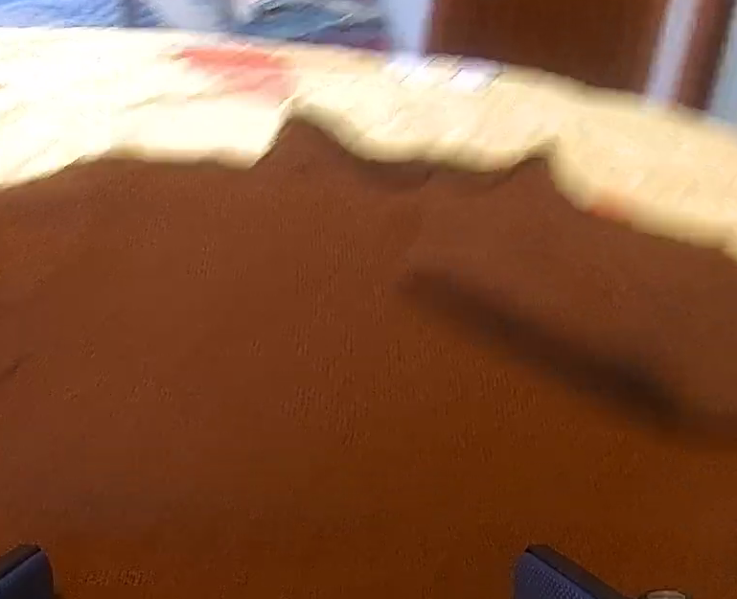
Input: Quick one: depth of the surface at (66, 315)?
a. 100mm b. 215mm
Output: b
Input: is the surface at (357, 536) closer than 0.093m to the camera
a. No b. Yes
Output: a
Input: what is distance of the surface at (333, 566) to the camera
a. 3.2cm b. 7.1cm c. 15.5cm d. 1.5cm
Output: c
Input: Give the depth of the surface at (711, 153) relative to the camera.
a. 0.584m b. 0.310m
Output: a
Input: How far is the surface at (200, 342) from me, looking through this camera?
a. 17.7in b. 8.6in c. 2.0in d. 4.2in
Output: b
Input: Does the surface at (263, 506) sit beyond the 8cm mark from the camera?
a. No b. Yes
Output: b
